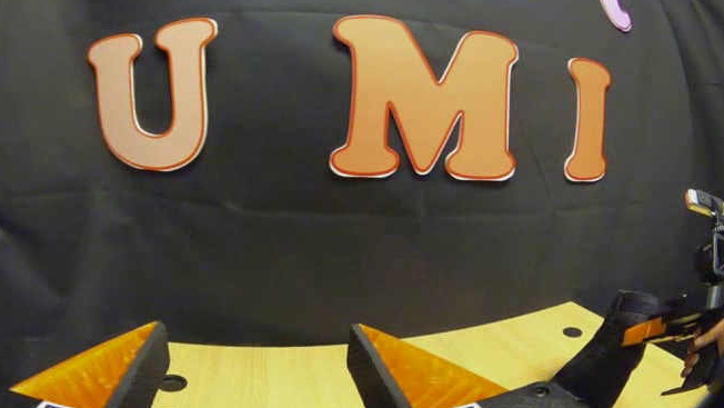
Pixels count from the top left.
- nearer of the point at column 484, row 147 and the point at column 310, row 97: the point at column 310, row 97
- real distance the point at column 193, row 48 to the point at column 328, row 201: 15 inches
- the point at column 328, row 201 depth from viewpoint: 23 inches
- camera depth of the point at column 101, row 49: 18 inches
